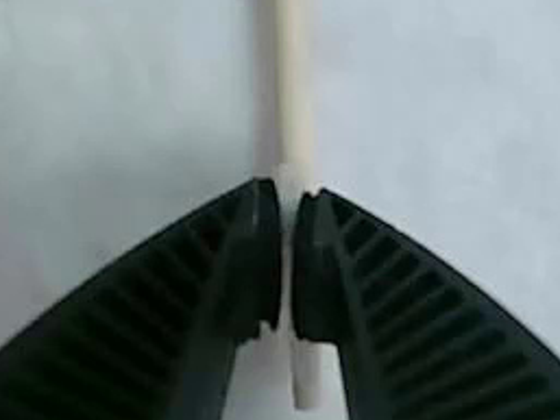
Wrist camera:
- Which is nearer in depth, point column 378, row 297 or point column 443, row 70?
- Point column 378, row 297
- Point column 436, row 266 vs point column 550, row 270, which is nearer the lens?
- Point column 436, row 266
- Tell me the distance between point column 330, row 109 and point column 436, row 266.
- 3.4 cm
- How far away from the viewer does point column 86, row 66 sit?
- 13.8 cm
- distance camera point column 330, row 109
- 13.9 cm
